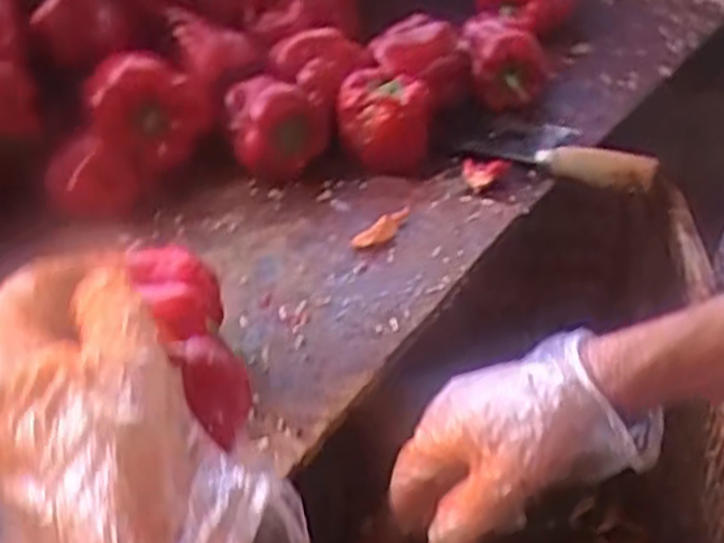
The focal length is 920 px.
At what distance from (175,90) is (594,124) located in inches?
15.21

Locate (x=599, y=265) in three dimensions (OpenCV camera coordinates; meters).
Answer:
(0.244, -0.006, 0.940)

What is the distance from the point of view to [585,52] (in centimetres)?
96.7

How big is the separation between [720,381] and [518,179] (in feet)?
1.078

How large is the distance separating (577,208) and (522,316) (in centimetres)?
12.1

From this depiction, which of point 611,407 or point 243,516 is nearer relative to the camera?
point 243,516

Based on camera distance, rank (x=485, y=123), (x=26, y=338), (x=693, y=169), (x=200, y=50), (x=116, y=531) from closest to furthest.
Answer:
(x=116, y=531), (x=26, y=338), (x=200, y=50), (x=485, y=123), (x=693, y=169)

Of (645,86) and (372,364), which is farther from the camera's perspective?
(645,86)

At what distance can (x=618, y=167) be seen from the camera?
71.9cm

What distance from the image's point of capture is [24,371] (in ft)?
1.018

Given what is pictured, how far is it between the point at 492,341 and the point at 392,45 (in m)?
0.308

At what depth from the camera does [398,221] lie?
2.289 ft

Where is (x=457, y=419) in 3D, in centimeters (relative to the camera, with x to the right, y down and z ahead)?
(5.1, 7.9, 49.0)

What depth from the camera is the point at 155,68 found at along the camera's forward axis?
743 mm

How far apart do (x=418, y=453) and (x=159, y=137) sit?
0.368 meters

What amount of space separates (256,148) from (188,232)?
96 mm

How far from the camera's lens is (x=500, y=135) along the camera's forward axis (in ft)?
2.683

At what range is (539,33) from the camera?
0.937 meters

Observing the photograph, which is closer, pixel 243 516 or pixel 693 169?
pixel 243 516

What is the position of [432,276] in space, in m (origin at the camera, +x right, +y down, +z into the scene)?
(0.049, 0.003, 0.642)

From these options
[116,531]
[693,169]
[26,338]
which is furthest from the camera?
[693,169]

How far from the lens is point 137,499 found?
28.6 cm

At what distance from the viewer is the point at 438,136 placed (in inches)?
31.97
